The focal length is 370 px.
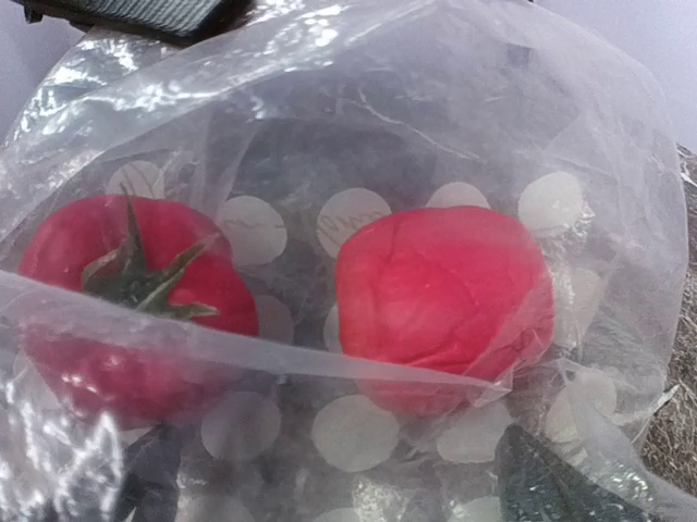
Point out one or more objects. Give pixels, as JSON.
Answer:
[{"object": "red round fruit", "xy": [441, 299]}, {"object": "green stem", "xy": [132, 295]}]

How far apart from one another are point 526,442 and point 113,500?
0.10 metres

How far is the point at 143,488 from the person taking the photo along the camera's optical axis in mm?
71

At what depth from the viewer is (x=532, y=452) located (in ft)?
0.24

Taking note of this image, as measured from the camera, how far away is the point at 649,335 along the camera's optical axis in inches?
5.00

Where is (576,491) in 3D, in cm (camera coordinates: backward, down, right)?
(-5.6, 4.8, 4.9)

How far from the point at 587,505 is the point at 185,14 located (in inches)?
4.84

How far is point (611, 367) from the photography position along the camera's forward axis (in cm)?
12.1

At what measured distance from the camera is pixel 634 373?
116 mm

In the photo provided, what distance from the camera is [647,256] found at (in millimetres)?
163

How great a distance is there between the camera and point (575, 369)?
0.12 meters

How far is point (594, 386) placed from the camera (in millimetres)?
116

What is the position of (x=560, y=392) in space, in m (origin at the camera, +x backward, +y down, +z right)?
(-0.118, 0.049, 0.084)

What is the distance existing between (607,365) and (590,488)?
8.8 cm
